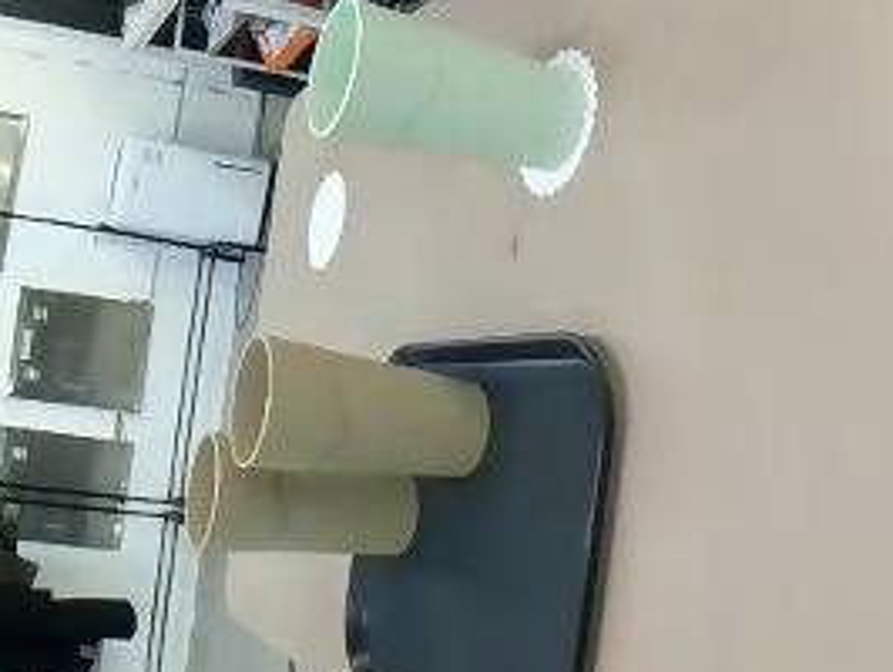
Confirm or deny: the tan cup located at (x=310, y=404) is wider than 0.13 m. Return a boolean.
false
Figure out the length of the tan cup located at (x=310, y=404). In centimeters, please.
The estimate for the length of the tan cup located at (x=310, y=404) is 17.1 cm.
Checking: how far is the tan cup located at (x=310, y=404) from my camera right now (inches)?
Measured from the camera, the tan cup located at (x=310, y=404) is 29.2 in away.
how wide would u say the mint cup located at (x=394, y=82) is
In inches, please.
To grasp the mint cup located at (x=394, y=82), the gripper must open about 2.7 in.
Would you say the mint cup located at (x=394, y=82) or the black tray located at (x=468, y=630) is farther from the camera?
For the mint cup located at (x=394, y=82) versus the black tray located at (x=468, y=630), the deeper object is the black tray.
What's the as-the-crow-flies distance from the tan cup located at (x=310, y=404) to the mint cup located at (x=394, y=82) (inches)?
The mint cup located at (x=394, y=82) lies at a distance from the tan cup located at (x=310, y=404) of about 8.0 in.
